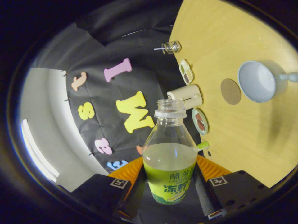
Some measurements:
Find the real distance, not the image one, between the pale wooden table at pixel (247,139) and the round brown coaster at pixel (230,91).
roughly 24.0 centimetres

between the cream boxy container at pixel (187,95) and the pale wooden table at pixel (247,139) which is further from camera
the cream boxy container

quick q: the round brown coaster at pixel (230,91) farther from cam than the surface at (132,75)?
no

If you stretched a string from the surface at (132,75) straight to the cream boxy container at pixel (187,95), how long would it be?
roughly 55.7 centimetres

